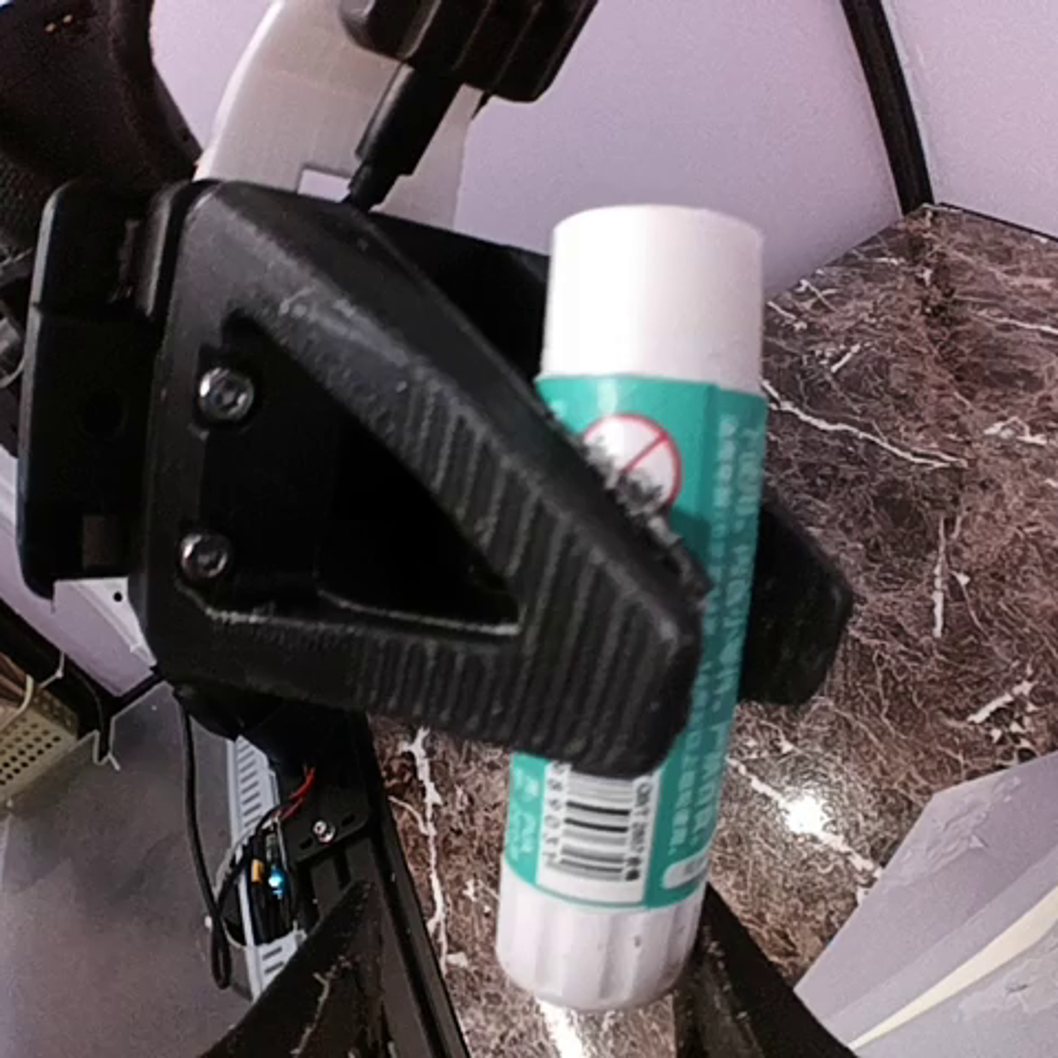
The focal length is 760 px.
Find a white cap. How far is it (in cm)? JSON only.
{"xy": [655, 285], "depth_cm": 6.4}
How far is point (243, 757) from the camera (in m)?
0.542
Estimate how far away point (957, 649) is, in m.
0.349
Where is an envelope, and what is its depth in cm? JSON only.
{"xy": [1056, 913], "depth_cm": 23.7}
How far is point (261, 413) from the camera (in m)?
0.087
